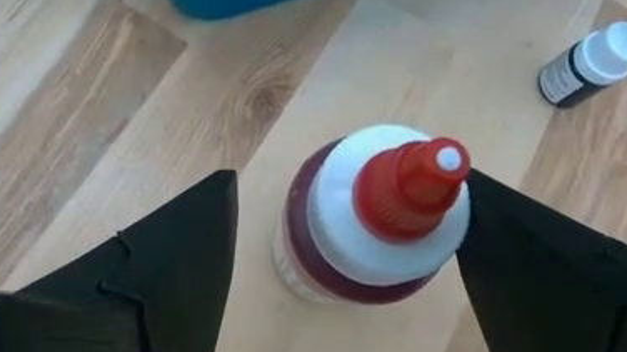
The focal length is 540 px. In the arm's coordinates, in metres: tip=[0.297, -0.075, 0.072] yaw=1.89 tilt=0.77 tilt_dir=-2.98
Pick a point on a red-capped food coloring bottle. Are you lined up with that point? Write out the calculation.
Red-capped food coloring bottle: pixel (371, 219)
Spot straight below the gripper: (349, 196)
Error right in the image ≈ 0.001 m
Error up in the image ≈ -0.008 m
Image right, in the arm's axes = (cos(yaw), sin(yaw)) = (cos(1.89), sin(1.89)) = (-0.314, 0.949)
Image up, in the arm's axes = (-sin(yaw), cos(yaw)) = (-0.949, -0.314)
Move = error right * image right + error up * image up = 0.001 * (-0.314, 0.949) + (-0.008) * (-0.949, -0.314) = (0.007, 0.003) m
Goal = tip + move = (0.297, -0.075) + (0.007, 0.003) = (0.304, -0.072) m
Length of the move = sqrt(0.007^2 + 0.003^2) = 0.008 m
Lined up (within 0.02 m)? 0.008 < 0.02, so yes
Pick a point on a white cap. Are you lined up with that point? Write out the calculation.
White cap: pixel (594, 62)
Spot straight below the gripper: (349, 196)
Error right in the image ≈ 0.097 m
Error up in the image ≈ 0.058 m
Image right, in the arm's axes = (cos(yaw), sin(yaw)) = (cos(1.89), sin(1.89)) = (-0.314, 0.949)
Image up, in the arm's axes = (-sin(yaw), cos(yaw)) = (-0.949, -0.314)
Move = error right * image right + error up * image up = 0.097 * (-0.314, 0.949) + 0.058 * (-0.949, -0.314) = (-0.086, 0.074) m
Goal = tip + move = (0.297, -0.075) + (-0.086, 0.074) = (0.211, -0.001) m
Length of the move = sqrt((-0.086)^2 + 0.074^2) = 0.113 m
Lined up (within 0.02 m)? 0.113 >= 0.02, so no
